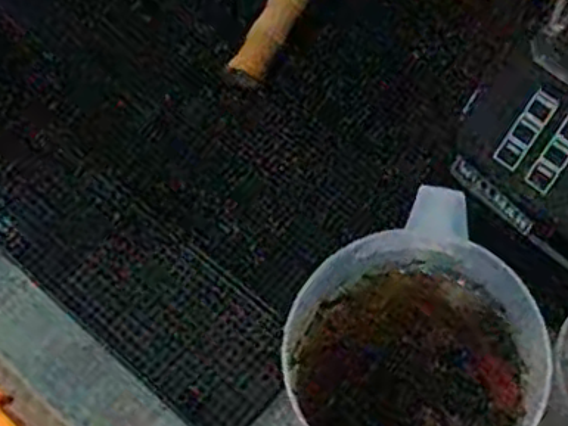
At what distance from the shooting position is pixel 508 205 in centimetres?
53.2

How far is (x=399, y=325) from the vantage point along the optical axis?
17.42 inches

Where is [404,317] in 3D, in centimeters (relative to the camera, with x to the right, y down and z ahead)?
(6.4, 5.5, 44.2)

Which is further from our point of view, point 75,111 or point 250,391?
point 75,111

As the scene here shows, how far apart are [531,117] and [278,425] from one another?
28.6cm

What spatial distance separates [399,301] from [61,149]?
602 millimetres

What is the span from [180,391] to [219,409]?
0.03 meters

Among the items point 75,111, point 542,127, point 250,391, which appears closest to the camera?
point 542,127

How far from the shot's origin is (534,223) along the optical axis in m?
0.53

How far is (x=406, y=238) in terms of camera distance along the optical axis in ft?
1.45

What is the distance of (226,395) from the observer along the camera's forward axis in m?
0.63

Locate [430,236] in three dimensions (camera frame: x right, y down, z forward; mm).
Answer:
(78, 13, 443)

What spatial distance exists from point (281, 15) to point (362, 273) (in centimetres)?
38.3

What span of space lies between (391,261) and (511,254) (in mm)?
128

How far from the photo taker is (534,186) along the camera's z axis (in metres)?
0.52

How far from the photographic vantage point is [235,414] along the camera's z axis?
627 millimetres

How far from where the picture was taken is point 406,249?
0.44 metres

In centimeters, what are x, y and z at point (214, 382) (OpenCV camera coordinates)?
(-5.1, 12.6, 63.8)

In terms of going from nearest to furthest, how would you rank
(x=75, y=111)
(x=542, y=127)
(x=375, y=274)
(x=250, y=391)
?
1. (x=375, y=274)
2. (x=542, y=127)
3. (x=250, y=391)
4. (x=75, y=111)

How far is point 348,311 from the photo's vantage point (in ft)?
1.46

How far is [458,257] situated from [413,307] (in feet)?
0.12

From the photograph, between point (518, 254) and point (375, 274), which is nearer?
point (375, 274)
